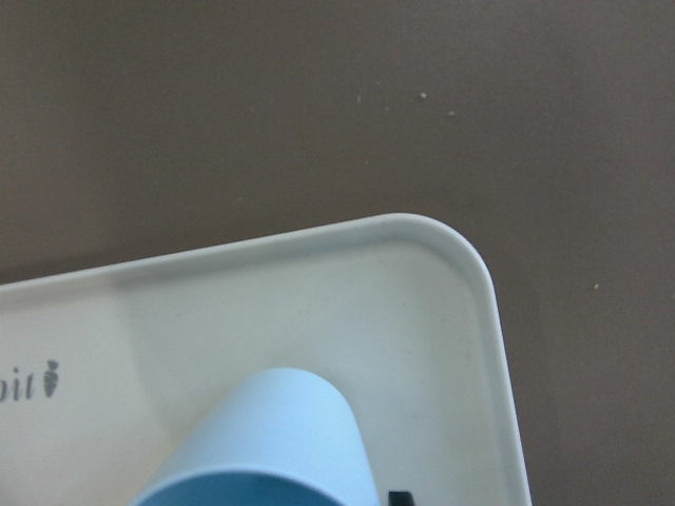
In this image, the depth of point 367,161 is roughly 19.5 cm.
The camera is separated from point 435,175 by 19.1 cm.
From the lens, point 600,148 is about 18.1 cm away.
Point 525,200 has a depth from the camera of 18.6 cm.
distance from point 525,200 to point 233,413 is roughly 13.2 cm
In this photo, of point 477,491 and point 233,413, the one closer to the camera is point 233,413.
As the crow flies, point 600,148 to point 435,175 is 6.1 cm.
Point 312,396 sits 17.7 cm from the camera.
